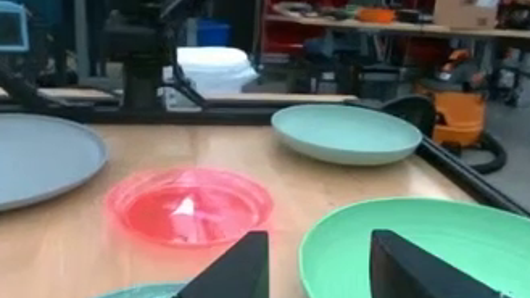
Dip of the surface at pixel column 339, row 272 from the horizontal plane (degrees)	29
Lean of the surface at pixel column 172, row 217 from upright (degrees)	89
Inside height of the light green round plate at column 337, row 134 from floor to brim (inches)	0.9
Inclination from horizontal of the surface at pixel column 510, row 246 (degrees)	38
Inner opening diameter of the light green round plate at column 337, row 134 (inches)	7.2
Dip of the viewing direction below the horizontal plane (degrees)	20
